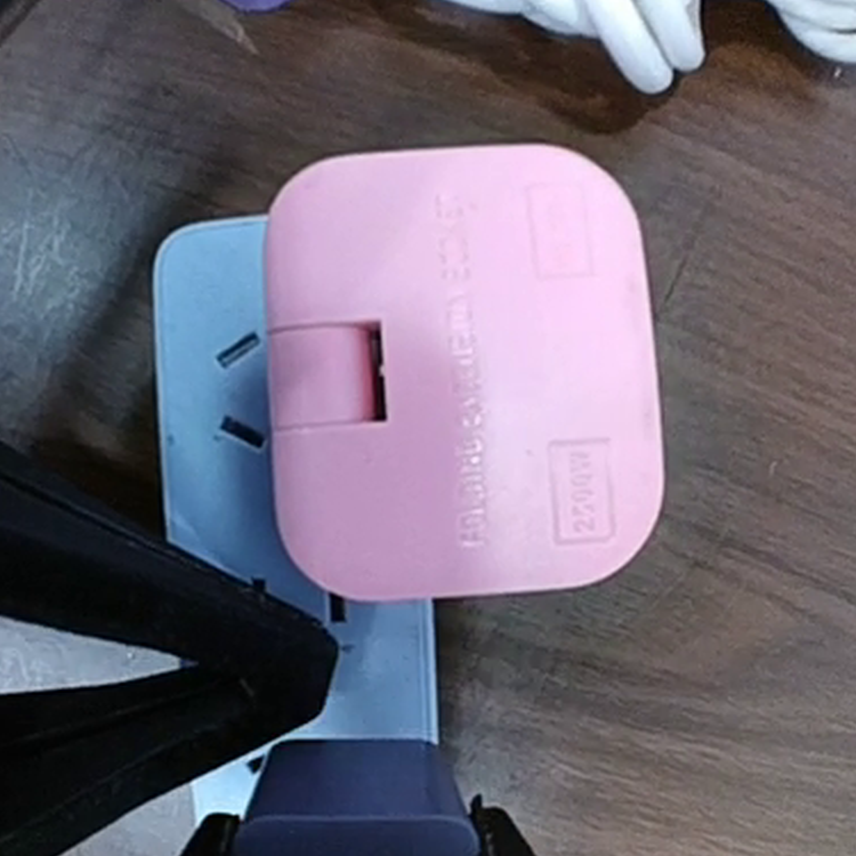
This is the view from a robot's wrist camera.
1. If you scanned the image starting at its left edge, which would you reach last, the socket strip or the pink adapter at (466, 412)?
the pink adapter
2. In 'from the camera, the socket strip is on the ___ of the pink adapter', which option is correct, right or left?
left
